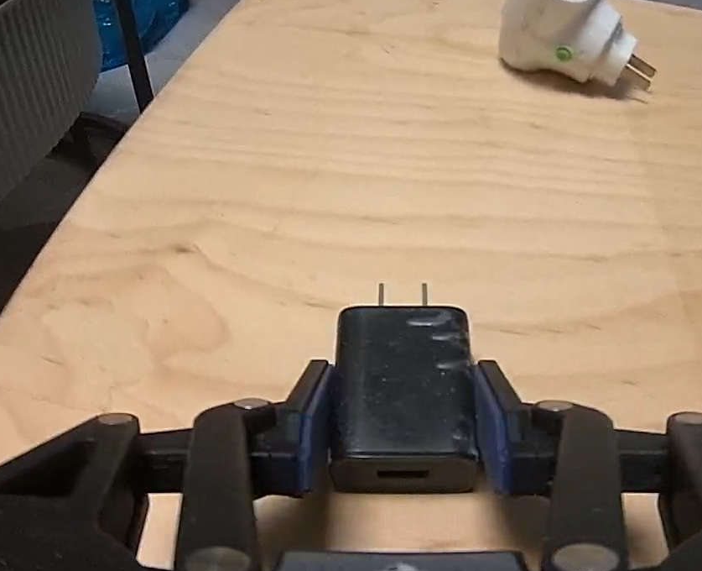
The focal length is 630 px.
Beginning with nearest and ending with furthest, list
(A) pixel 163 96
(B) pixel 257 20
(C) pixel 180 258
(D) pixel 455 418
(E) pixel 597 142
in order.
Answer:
1. (D) pixel 455 418
2. (C) pixel 180 258
3. (E) pixel 597 142
4. (A) pixel 163 96
5. (B) pixel 257 20

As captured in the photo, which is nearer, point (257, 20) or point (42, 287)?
point (42, 287)

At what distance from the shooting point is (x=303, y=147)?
252 mm

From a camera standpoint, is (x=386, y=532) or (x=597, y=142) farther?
(x=597, y=142)

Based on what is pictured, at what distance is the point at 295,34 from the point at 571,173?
17.9cm

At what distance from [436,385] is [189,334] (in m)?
0.08

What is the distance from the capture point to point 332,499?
0.15 meters

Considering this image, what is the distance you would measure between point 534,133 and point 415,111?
0.176 feet

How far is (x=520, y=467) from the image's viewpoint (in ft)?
0.33

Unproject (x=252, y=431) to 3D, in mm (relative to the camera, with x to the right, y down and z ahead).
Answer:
(-18, 26, 110)

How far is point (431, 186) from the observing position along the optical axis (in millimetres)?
232

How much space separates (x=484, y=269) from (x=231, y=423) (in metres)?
0.12

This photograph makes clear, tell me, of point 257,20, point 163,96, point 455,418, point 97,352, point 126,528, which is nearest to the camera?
point 126,528

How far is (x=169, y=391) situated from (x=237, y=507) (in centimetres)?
10.4

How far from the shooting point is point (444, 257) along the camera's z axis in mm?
206

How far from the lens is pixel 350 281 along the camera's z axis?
200 millimetres

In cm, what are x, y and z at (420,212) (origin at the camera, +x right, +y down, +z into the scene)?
(2.5, -2.6, 22.2)

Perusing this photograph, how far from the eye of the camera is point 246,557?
0.220 ft

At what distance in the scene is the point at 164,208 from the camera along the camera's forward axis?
0.23 metres

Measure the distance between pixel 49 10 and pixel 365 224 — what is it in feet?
1.43

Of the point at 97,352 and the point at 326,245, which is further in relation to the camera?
the point at 326,245

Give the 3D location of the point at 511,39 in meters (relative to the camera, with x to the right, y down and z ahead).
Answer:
(0.075, -0.116, 0.274)

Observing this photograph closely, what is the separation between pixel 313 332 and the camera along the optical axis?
0.19 m
